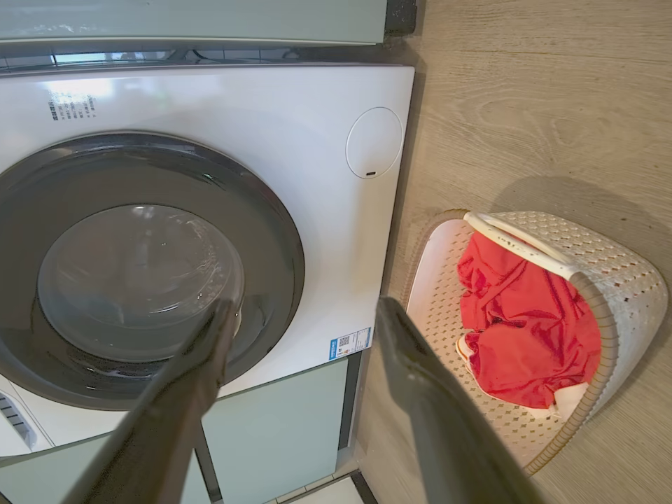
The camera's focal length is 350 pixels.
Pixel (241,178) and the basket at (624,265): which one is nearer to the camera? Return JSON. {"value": "basket at (624,265)"}
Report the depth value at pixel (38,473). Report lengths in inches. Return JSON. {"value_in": 23}
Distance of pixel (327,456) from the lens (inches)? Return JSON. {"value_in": 41}
